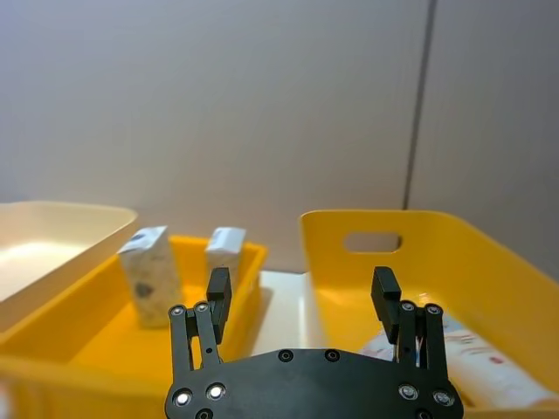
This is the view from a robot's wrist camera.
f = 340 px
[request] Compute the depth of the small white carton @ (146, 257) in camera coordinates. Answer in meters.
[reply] about 0.355 m
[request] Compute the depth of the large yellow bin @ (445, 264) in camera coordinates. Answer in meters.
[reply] about 0.438 m
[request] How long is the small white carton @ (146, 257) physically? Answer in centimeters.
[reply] about 11.0 cm
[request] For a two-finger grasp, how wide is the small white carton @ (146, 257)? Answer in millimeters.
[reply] about 56 mm
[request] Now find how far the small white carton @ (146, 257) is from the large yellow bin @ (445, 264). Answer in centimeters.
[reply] about 36.1 cm
